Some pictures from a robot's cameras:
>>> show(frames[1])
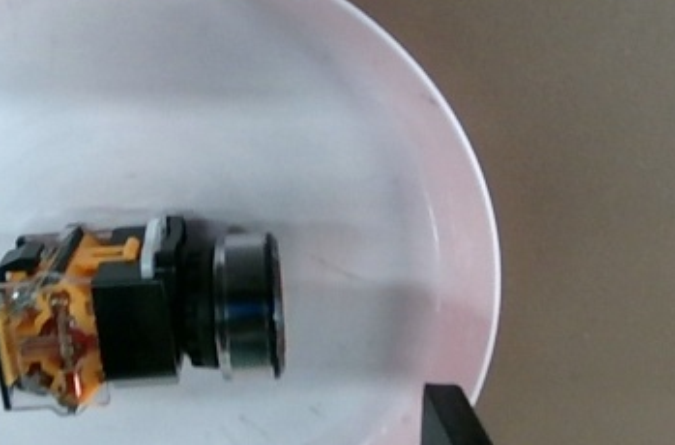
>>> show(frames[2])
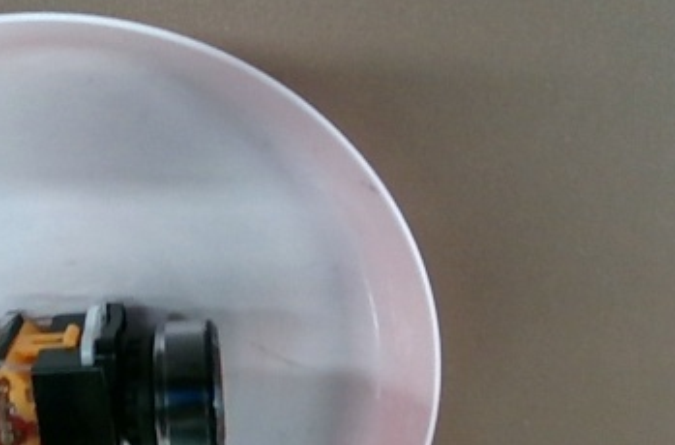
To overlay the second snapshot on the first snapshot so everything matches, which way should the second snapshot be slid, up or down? Up.
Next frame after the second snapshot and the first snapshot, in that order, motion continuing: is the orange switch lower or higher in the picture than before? Higher.
